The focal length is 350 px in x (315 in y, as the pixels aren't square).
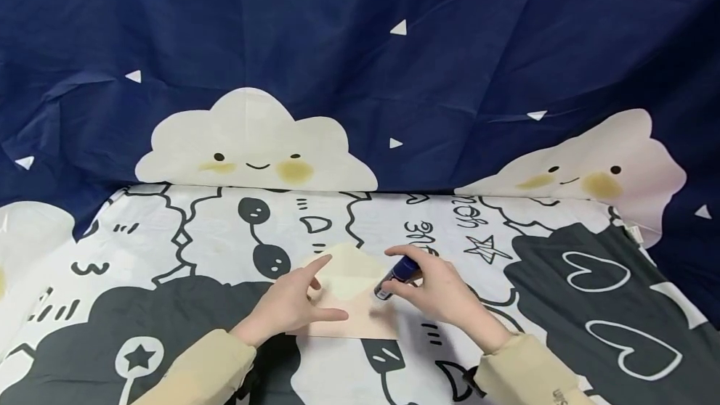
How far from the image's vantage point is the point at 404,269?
42.5 centimetres

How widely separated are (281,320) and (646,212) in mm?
696

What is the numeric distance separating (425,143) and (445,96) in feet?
0.31

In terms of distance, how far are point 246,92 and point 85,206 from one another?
38.4 centimetres

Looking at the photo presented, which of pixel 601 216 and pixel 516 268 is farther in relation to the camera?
pixel 601 216

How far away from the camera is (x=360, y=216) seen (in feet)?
2.28

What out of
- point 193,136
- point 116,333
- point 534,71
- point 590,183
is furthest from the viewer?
point 590,183

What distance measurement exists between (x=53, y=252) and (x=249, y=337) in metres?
0.47

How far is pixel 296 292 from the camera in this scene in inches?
15.74

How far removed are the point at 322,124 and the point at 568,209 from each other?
1.810ft

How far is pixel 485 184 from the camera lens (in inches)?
30.53

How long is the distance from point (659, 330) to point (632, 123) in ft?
1.27

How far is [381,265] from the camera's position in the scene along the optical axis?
596 mm

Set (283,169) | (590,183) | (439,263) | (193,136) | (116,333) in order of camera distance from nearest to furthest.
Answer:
(439,263), (116,333), (193,136), (283,169), (590,183)

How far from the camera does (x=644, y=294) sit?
1.997 feet

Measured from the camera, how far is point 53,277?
1.726ft

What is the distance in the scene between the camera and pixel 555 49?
526mm

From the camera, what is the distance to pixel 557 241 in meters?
0.69

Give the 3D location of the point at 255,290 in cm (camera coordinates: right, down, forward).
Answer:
(-16.6, 15.7, 53.7)

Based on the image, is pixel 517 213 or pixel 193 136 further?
pixel 517 213

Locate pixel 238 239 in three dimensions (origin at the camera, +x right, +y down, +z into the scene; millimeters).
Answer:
(-222, 76, 615)

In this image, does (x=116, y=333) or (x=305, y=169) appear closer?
(x=116, y=333)

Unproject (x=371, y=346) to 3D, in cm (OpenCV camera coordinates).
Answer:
(1.6, 22.8, 48.6)
